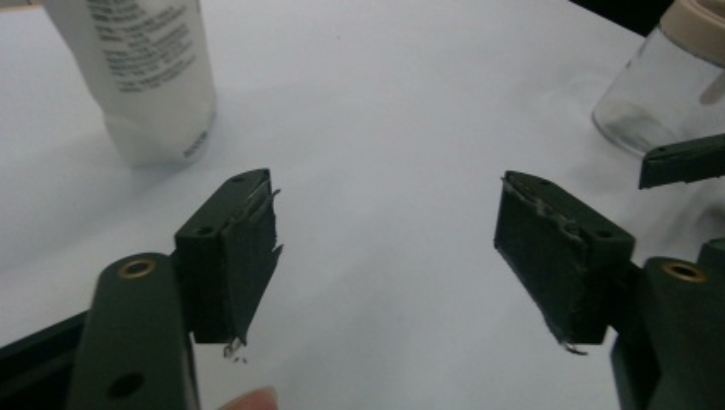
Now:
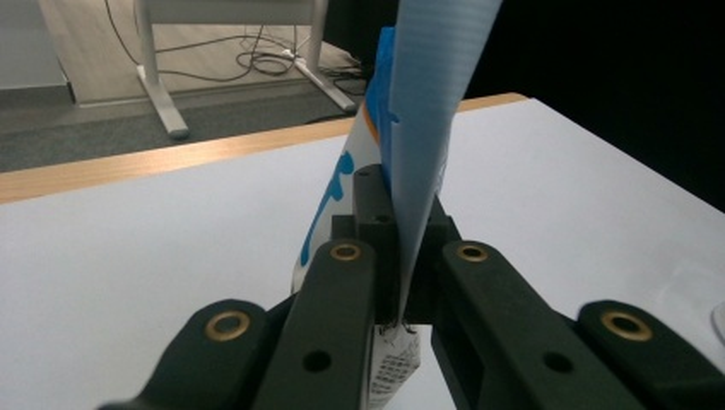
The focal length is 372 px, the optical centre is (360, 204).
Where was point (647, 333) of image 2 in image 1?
on the gripper
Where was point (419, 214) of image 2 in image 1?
moved
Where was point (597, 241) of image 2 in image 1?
[498, 60]
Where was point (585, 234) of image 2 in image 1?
[487, 56]
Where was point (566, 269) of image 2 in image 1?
[454, 78]
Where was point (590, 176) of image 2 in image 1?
[515, 16]
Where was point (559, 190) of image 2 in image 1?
[473, 25]
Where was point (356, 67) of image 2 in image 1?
out of view
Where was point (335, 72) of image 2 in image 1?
out of view
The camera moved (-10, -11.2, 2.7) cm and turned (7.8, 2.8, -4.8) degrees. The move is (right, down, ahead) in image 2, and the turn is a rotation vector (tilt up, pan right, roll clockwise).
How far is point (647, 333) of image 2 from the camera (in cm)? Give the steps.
Same point in image 1: it moves with the camera, so can't triangulate
Depth ≈ 5.8 cm
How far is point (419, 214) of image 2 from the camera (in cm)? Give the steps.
Same point in image 1: it moved, so can't triangulate
Depth ≈ 8.2 cm
